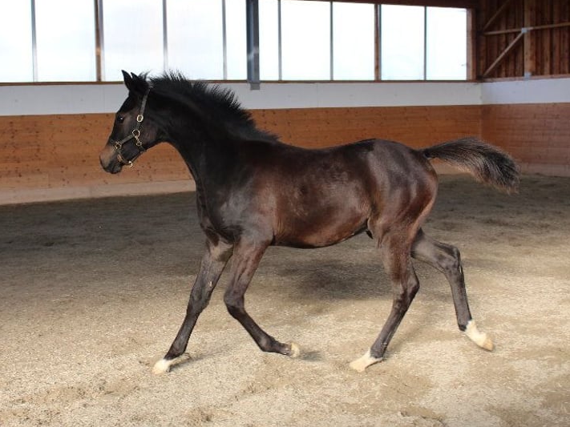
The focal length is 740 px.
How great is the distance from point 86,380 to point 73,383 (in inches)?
2.8

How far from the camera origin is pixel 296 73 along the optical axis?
16.6 meters

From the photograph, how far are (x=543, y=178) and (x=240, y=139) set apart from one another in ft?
40.8

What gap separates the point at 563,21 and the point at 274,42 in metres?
6.78

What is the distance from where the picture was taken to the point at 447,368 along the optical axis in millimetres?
4242

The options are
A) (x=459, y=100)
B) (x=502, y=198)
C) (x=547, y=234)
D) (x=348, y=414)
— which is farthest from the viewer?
(x=459, y=100)

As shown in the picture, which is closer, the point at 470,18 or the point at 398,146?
the point at 398,146

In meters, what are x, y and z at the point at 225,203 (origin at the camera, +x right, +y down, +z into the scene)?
(-0.35, -0.06, 4.33)

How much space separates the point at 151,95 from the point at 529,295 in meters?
3.37

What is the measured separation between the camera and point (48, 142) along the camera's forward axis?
13.7m

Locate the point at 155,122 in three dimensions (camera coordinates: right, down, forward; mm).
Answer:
(-783, -551, 4434)

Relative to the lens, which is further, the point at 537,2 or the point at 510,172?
the point at 537,2

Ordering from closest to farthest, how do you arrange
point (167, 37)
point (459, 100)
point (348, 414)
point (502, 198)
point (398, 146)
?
point (348, 414)
point (398, 146)
point (502, 198)
point (167, 37)
point (459, 100)

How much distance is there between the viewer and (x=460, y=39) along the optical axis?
18771 millimetres

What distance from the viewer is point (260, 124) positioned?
15703mm

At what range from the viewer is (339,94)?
16576mm

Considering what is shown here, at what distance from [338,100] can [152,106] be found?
12.4 meters

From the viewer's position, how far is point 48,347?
4.78 m

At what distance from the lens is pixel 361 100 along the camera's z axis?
663 inches

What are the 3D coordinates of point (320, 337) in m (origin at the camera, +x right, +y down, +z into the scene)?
(0.23, 0.82, 4.87)

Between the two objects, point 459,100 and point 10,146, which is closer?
point 10,146

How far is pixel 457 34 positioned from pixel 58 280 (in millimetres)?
14545

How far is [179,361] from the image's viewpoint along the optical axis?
446 cm
